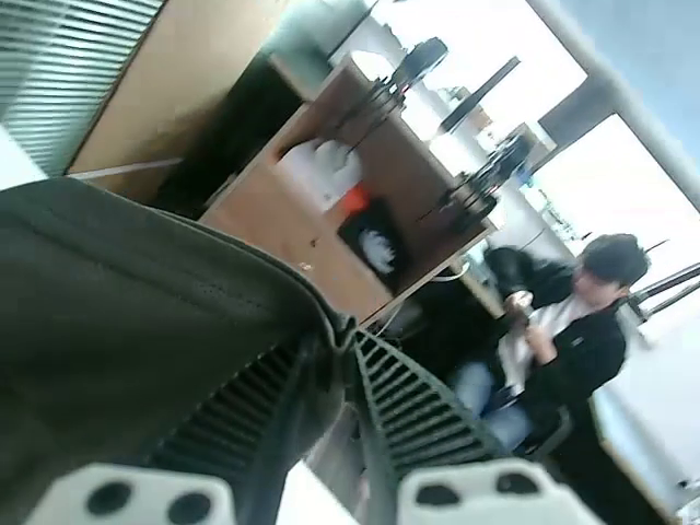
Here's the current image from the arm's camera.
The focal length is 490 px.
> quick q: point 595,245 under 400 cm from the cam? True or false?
True
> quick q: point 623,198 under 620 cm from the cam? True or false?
True
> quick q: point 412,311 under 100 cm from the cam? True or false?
False
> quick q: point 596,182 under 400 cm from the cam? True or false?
True
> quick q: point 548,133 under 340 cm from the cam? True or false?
True
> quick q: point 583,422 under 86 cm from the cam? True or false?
False
